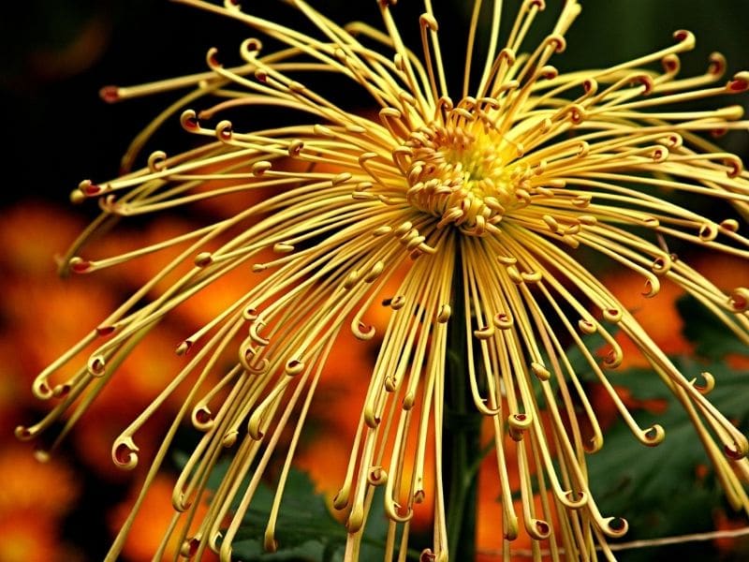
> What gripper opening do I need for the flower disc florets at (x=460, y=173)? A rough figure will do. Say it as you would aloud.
Three centimetres
